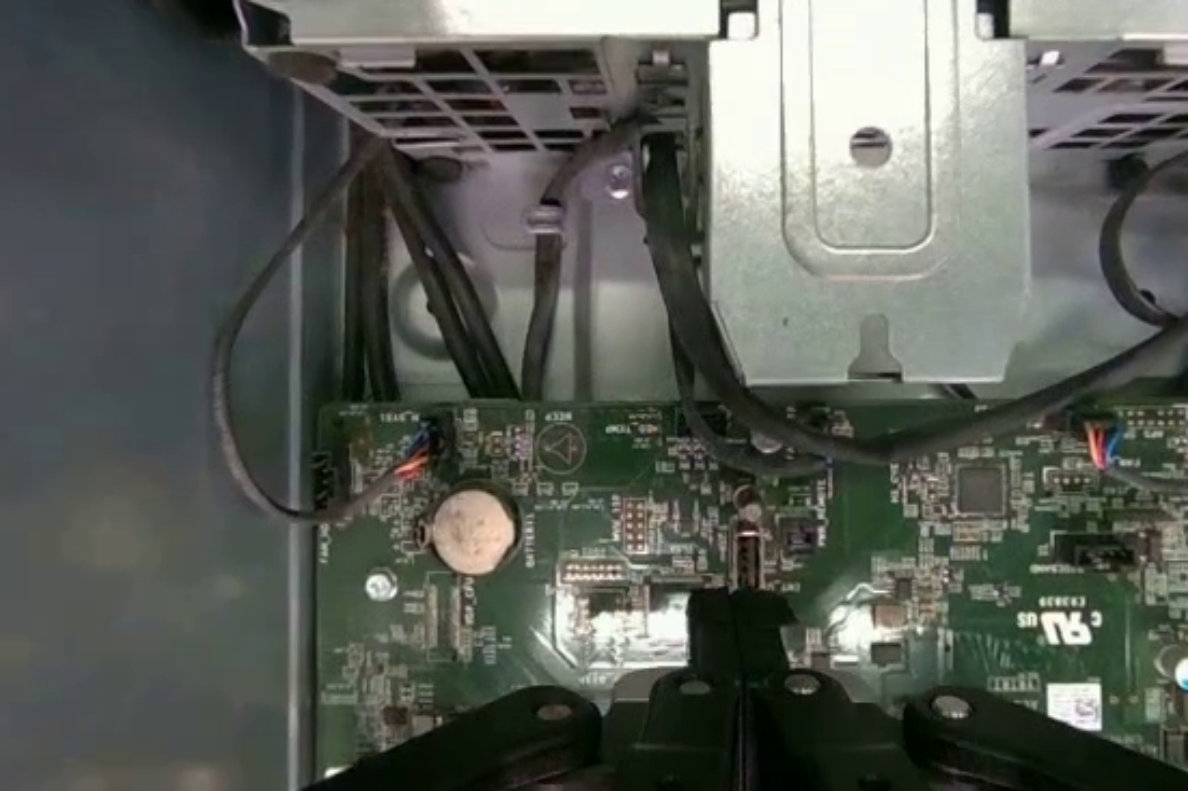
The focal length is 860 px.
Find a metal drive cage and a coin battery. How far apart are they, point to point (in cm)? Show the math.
Metal drive cage: pixel (865, 201), depth ≈ 12.9 cm
Coin battery: pixel (471, 533), depth ≈ 20.3 cm
Gap in the image plane ≈ 10.4 cm
Depth gap = 20.3 - 12.9 = 7.4 cm
Total distance = √(gap in the image plane² + depth gap²) = √(10.4² + 7.4²) = 12.8 cm
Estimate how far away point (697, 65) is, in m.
0.138
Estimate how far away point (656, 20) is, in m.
0.132
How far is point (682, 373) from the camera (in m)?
0.209
